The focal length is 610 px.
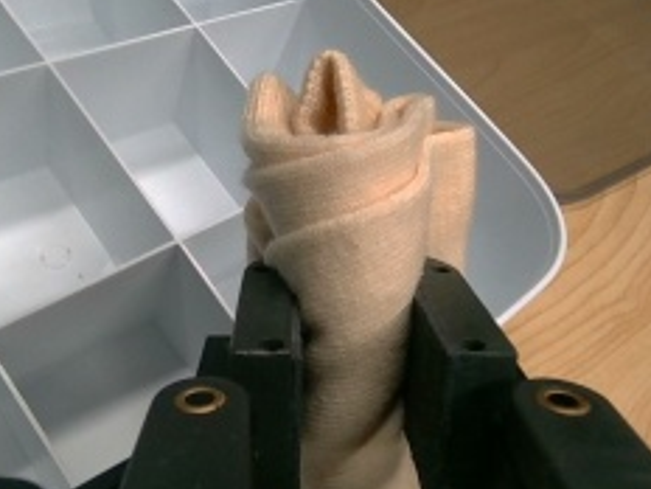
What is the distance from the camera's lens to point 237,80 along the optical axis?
233mm

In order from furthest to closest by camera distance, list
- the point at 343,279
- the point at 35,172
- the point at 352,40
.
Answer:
the point at 352,40 > the point at 35,172 > the point at 343,279

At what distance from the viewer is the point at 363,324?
86 millimetres

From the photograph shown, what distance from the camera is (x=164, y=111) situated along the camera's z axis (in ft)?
0.871

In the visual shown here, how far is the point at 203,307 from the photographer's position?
18.8 centimetres

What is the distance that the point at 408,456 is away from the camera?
0.095 meters

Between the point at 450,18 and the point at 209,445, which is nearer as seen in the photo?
the point at 209,445

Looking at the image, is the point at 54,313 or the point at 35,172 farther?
the point at 35,172

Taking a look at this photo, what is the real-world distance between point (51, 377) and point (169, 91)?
0.128m

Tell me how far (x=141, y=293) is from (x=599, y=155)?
12.15 inches

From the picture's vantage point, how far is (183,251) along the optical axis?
18.3 cm

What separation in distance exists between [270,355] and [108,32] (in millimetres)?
260

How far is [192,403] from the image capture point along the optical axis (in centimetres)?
6.9

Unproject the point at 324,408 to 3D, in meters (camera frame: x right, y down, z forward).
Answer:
(0.000, 0.024, 0.090)

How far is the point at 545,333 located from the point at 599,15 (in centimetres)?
31.2

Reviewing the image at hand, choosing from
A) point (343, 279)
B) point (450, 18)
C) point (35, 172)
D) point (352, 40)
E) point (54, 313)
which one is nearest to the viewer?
point (343, 279)

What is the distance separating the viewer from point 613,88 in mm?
441

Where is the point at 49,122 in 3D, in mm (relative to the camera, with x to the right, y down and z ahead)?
(-102, -45, 219)

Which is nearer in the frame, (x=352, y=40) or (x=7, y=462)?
(x=7, y=462)

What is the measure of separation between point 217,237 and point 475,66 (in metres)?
0.255

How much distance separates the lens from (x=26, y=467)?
183 mm

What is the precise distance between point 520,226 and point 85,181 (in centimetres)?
16.2

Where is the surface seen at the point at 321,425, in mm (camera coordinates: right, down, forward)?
(-1, 27, 90)
